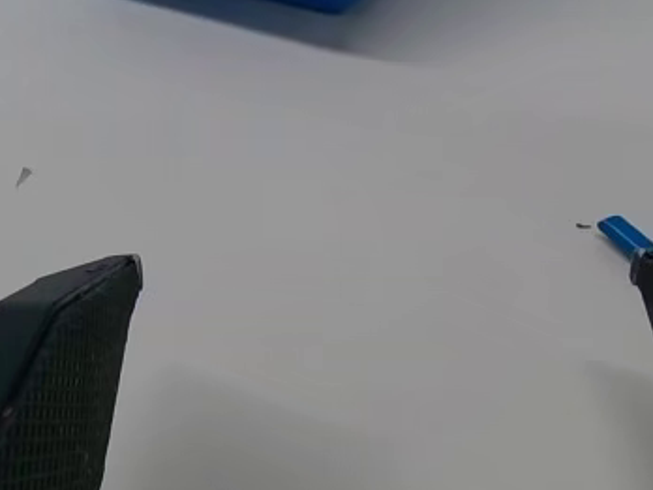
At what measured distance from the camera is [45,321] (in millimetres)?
73

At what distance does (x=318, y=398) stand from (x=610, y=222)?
0.228 feet

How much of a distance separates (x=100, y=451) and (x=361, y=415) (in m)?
0.05

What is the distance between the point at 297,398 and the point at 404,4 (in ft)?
0.48

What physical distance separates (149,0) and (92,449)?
184 millimetres

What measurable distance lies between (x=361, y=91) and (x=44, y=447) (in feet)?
0.47

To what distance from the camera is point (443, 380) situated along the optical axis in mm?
125

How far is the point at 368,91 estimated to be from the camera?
194mm

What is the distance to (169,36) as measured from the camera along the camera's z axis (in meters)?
0.22

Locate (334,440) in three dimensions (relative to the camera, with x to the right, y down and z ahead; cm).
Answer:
(0.1, 3.0, 11.6)

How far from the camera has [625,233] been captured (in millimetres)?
144

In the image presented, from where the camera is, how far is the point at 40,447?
0.07m

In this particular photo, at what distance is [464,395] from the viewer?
12.2 centimetres

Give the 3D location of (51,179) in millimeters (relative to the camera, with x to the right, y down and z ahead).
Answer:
(-64, -15, 170)

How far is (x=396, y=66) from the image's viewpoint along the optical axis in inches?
7.95

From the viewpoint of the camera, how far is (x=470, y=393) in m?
0.12

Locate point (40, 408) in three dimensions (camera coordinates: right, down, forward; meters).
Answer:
(-0.026, 0.015, 0.068)
